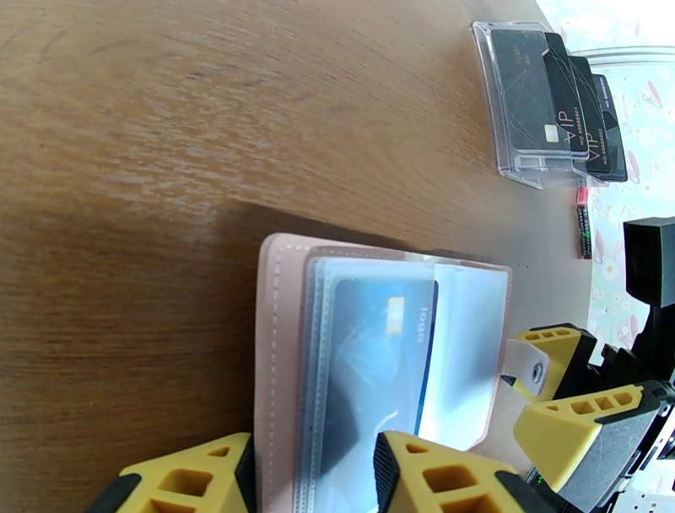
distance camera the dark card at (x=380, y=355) About 3.8 inches.
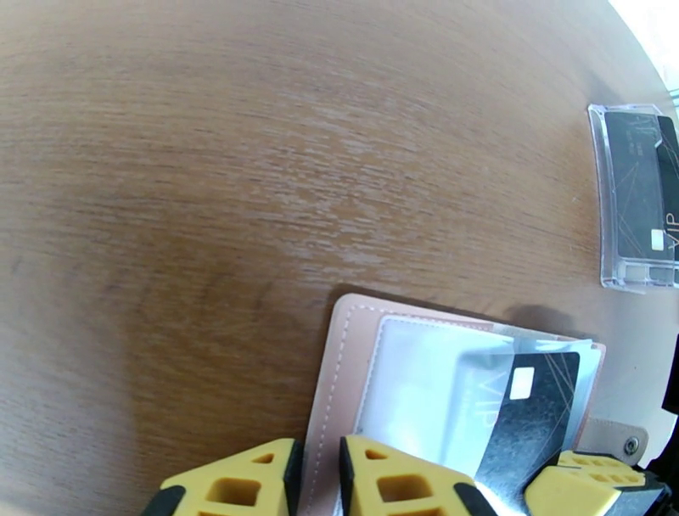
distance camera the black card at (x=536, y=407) About 4.0 inches.
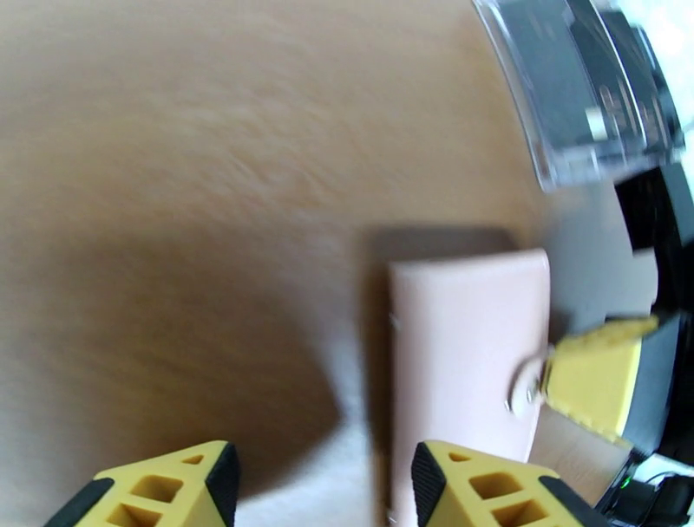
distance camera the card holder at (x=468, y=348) About 4.2 inches.
